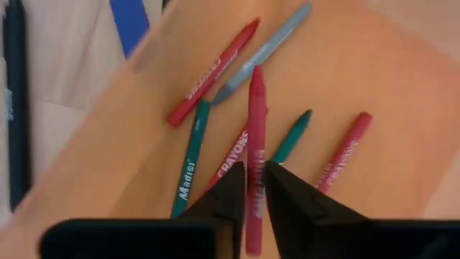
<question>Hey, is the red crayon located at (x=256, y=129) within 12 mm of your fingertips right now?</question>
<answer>Nope.</answer>
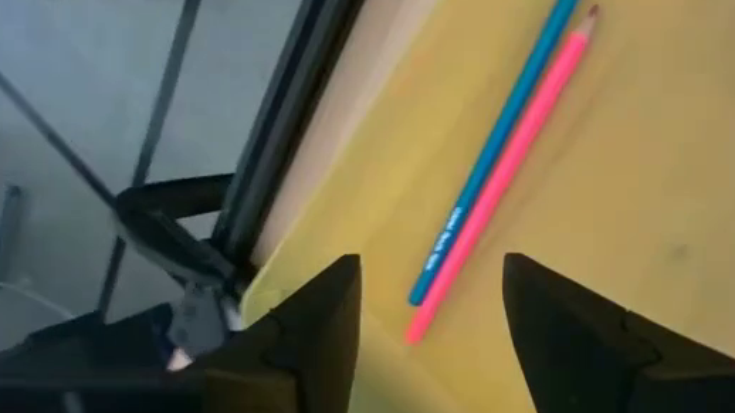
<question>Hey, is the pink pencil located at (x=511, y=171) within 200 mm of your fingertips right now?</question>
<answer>Yep.</answer>
